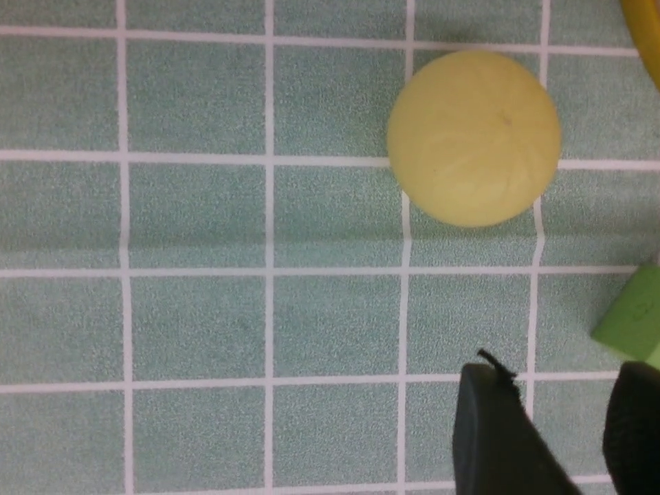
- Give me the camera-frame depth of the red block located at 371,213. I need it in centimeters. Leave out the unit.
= red block not visible
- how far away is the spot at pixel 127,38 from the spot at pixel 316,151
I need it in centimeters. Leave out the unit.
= 7.4
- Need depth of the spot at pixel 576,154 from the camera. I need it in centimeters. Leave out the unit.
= 22.9
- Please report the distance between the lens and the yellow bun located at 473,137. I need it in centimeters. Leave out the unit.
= 18.7
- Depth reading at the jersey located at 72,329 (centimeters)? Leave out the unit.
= not in this picture
